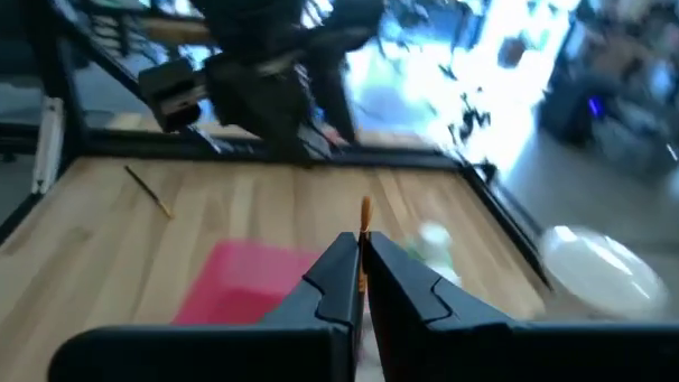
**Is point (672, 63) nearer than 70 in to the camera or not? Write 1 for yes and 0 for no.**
0

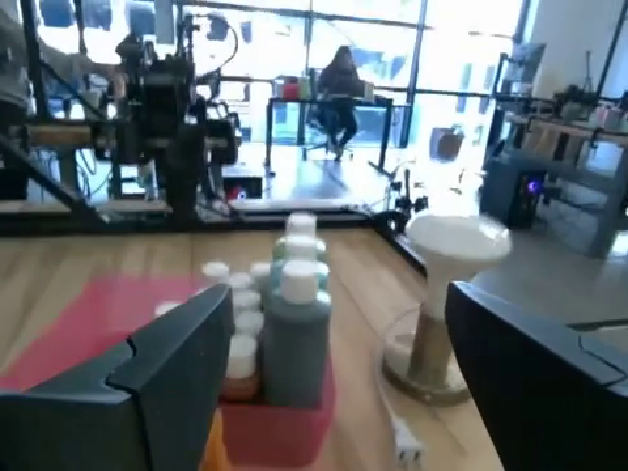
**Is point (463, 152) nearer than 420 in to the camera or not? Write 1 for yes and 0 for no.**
1

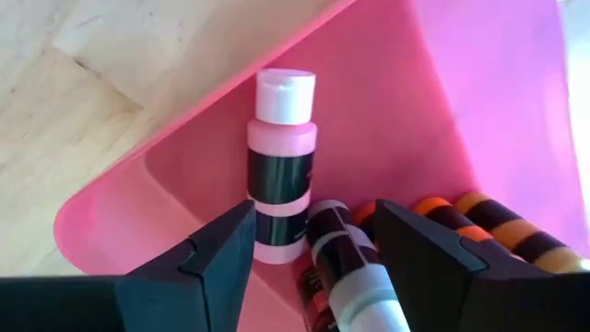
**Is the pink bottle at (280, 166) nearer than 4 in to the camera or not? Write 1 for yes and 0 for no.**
0

